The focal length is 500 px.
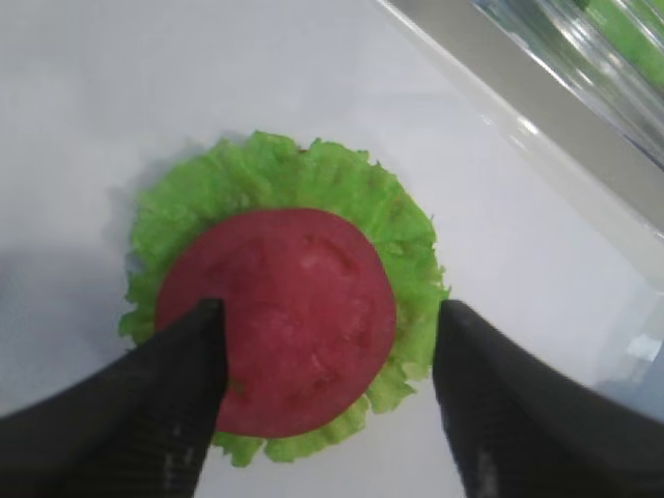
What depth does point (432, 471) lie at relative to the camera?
225mm

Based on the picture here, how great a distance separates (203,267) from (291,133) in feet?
0.22

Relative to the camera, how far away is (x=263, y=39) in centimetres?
19.9

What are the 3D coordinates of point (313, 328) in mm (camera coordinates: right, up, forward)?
(-7, -33, 178)

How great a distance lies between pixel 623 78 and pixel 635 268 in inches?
3.99

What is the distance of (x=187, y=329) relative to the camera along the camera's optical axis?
0.10m

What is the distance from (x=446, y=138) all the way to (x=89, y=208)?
146 mm

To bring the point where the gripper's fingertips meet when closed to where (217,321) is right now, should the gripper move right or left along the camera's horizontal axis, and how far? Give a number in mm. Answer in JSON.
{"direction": "left", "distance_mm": 25}

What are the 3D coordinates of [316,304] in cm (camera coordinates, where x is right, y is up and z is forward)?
(-0.6, -2.5, 17.8)

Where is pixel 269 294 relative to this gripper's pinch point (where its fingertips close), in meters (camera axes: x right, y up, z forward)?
(-0.022, 0.004, 0.051)

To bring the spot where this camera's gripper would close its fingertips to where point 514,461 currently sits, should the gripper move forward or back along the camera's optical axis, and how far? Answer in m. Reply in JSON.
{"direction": "back", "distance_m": 0.046}

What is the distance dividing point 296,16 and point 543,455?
18.3 centimetres

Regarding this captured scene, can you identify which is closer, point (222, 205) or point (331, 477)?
point (222, 205)

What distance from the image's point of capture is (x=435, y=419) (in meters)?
0.23

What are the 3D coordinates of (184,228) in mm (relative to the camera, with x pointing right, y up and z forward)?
(-52, 2, 175)

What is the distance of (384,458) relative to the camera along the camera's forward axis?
0.22m

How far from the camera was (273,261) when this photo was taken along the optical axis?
17.4 cm

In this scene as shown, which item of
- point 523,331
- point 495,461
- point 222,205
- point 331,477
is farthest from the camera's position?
point 523,331

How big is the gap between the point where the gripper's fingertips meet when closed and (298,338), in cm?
5.7

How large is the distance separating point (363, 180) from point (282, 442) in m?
0.10

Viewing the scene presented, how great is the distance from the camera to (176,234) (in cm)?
17.4

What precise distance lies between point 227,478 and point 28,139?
0.15 meters

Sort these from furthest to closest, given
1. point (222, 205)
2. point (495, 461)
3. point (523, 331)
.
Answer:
point (523, 331) → point (222, 205) → point (495, 461)

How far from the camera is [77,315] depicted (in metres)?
0.18

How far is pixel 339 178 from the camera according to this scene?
0.612 feet

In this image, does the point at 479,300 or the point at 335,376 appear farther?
the point at 479,300

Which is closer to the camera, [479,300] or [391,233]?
[391,233]
